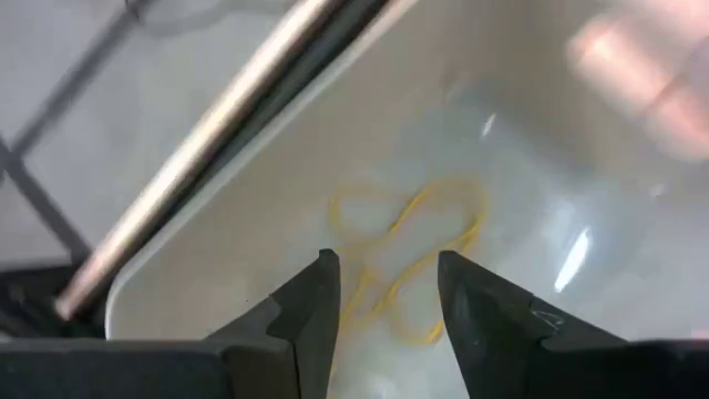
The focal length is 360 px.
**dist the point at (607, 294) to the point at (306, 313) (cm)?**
~16.2cm

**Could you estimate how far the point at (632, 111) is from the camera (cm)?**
~17.0cm

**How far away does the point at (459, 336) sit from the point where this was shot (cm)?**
~8.9cm

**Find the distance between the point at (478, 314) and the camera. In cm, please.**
~7.8cm

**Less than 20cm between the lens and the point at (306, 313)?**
yep

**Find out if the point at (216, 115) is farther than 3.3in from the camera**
yep

